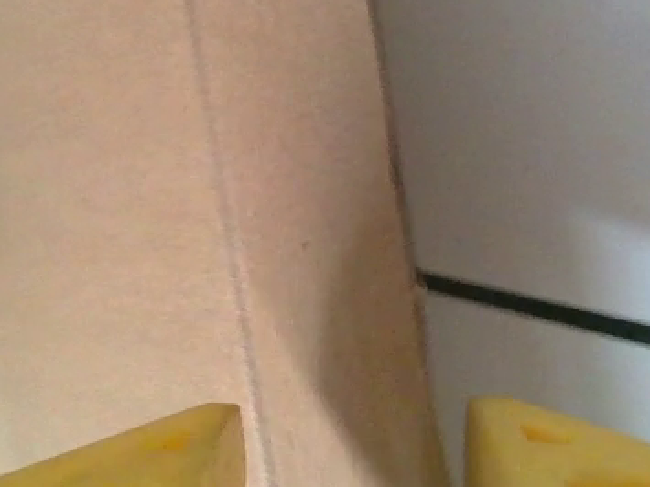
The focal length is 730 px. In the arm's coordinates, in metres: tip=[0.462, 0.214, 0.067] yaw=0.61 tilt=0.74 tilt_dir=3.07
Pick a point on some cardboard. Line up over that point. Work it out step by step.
Cardboard: at (70, 138)
Going straight down, the gripper lands at: (508, 349)
Error right in the picture ≈ -0.129 m
Error up in the picture ≈ 0.043 m
Picture right, in the arm's axes = (cos(yaw), sin(yaw)) = (cos(0.61), sin(0.61)) = (0.820, 0.573)
Picture up, in the arm's axes = (-sin(yaw), cos(yaw)) = (-0.573, 0.820)
Move = error right · picture right + error up · picture up = -0.129 · (0.820, 0.573) + 0.043 · (-0.573, 0.820) = (-0.130, -0.039) m
Target = tip + move = (0.462, 0.214) + (-0.130, -0.039) = (0.332, 0.175) m
Length of the move = √((-0.130)² + (-0.039)²) = 0.136 m
Lined up before moving (within 0.02 m)? 0.136 ≥ 0.02, so no
